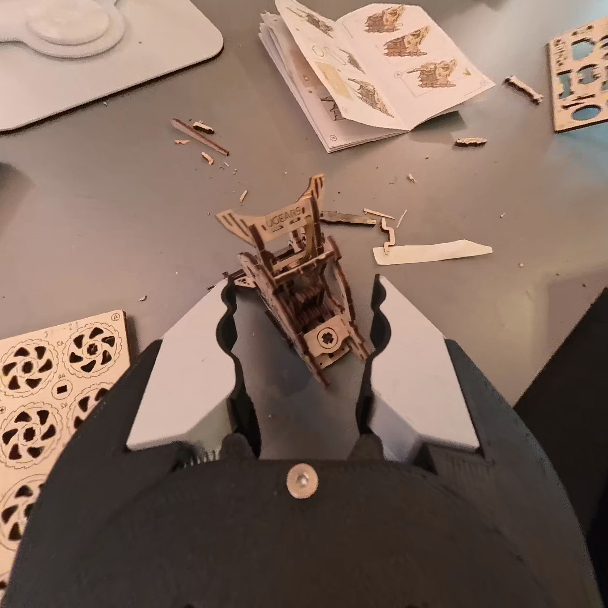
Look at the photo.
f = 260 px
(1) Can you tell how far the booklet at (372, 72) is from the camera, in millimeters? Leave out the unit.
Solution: 258
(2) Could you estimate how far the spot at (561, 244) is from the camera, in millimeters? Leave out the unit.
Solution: 223
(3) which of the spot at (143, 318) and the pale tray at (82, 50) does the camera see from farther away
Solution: pale tray at (82, 50)
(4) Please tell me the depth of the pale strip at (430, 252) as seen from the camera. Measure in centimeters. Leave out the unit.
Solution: 20.5
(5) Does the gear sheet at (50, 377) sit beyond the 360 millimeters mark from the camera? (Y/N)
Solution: N
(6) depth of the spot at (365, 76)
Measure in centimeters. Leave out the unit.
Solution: 25.2
